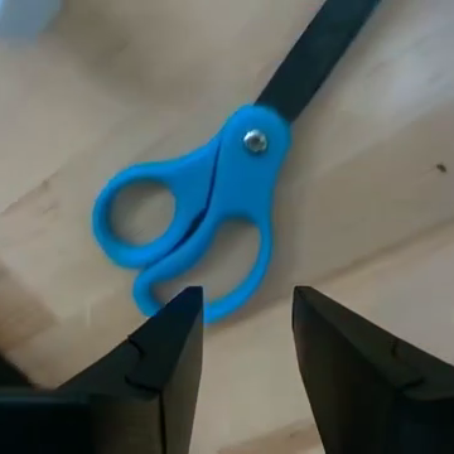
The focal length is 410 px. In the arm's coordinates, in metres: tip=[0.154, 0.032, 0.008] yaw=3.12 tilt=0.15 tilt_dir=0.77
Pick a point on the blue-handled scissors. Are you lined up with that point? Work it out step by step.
Blue-handled scissors: at (189, 233)
Where the gripper would land: (252, 265)
Error right in the image ≈ -0.019 m
Error up in the image ≈ 0.011 m
Image right, in the arm's axes = (cos(yaw), sin(yaw)) = (cos(3.12), sin(3.12)) = (-1.000, 0.022)
Image up, in the arm's axes = (-sin(yaw), cos(yaw)) = (-0.022, -1.000)
Move = error right × image right + error up × image up = -0.019 × (-1.000, 0.022) + 0.011 × (-0.022, -1.000) = (0.019, -0.011) m
New position = tip + move = (0.154, 0.032) + (0.019, -0.011) = (0.173, 0.021) m
Length of the move = √(0.019² + (-0.011)²) = 0.022 m
Lined up (within 0.02 m)? 0.022 ≥ 0.02, so no
